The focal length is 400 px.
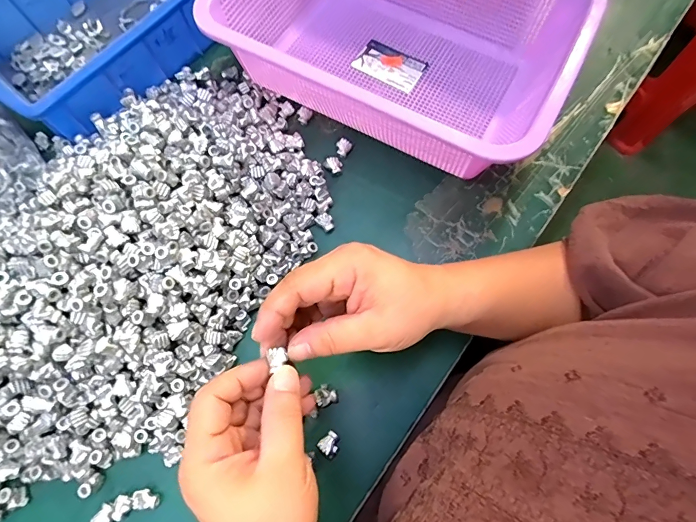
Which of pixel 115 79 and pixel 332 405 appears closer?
pixel 332 405

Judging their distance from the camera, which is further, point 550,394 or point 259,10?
point 259,10

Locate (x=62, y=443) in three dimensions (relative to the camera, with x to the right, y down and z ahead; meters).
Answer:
(-0.211, 0.135, 0.299)

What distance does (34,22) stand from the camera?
0.43 m

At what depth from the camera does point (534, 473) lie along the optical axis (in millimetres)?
184

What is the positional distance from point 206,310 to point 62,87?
8.89 inches

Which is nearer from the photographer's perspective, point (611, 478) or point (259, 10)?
point (611, 478)

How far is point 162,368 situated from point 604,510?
27.3 centimetres

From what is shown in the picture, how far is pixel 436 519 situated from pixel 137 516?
0.23 m

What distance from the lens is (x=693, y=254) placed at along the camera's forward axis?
0.875 ft

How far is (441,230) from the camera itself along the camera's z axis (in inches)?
14.42

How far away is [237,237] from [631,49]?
0.45 metres

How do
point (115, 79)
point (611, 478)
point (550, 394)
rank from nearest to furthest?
point (611, 478) < point (550, 394) < point (115, 79)

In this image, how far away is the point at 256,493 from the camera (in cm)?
19.9

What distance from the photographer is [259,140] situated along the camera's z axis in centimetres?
37.6

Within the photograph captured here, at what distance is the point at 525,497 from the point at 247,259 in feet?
0.81

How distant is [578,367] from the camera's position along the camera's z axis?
206 mm

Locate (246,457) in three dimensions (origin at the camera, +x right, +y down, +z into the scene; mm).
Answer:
(-53, 103, 213)

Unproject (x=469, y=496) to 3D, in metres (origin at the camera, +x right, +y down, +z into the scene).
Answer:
(0.058, 0.113, 0.195)

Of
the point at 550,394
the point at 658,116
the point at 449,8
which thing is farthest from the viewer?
the point at 658,116

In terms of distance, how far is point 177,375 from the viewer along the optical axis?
30.4cm

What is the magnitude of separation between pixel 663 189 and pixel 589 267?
124.4cm

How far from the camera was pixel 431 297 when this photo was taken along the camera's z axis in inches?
9.66
